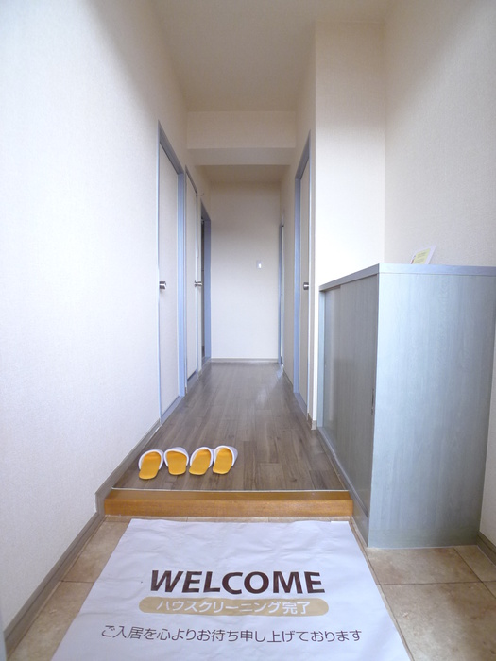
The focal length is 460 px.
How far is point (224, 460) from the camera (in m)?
2.02
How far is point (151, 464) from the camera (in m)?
1.97
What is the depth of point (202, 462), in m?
2.02
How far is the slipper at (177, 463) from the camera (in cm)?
205.0
